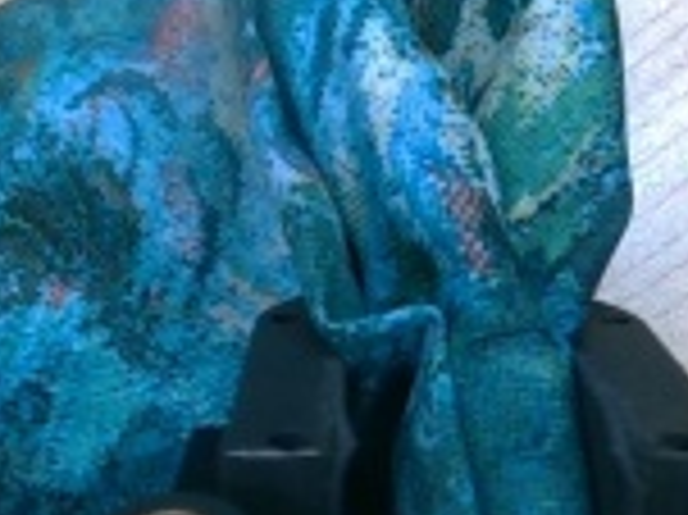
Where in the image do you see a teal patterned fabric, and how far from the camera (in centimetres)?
(471,234), 9 centimeters

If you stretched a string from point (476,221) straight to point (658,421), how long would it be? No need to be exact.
approx 2 centimeters

